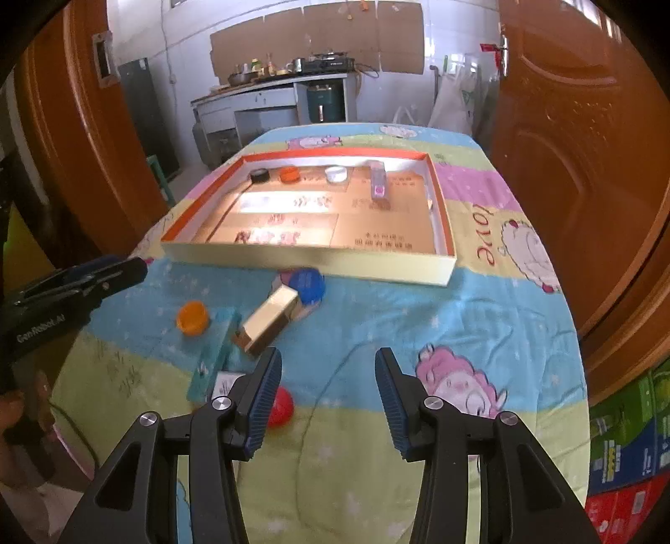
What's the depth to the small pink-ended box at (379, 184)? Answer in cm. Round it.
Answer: 28 cm
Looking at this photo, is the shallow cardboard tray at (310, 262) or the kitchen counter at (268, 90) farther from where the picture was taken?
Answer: the kitchen counter
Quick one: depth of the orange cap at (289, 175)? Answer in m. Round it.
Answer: 0.34 m
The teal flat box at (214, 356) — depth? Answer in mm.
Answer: 172 mm
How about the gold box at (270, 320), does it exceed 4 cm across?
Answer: no
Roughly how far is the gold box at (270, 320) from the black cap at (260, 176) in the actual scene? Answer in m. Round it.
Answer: 0.27 m
